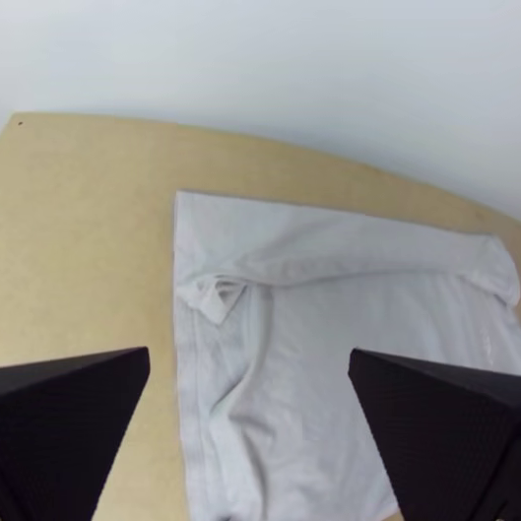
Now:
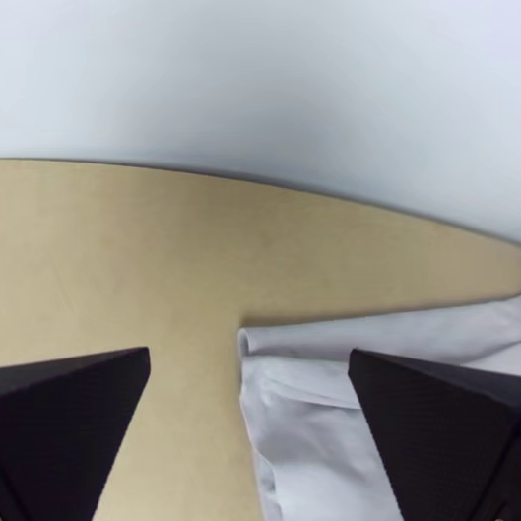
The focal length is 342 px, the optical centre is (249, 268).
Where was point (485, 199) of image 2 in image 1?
[418, 151]
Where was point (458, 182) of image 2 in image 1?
[381, 132]
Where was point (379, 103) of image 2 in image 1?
[280, 67]
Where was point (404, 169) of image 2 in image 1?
[323, 120]
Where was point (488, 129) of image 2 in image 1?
[384, 79]
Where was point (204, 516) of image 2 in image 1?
[129, 307]
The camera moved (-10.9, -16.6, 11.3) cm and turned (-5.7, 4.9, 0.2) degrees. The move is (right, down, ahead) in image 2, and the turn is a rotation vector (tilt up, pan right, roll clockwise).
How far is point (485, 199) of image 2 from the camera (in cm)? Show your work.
Match in image 1: (418, 151)
Lens distortion: too large to triangulate
Estimated depth ≈ 44.8 cm
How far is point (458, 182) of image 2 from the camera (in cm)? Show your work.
Match in image 1: (381, 132)
Lens distortion: too large to triangulate
Estimated depth ≈ 40.1 cm
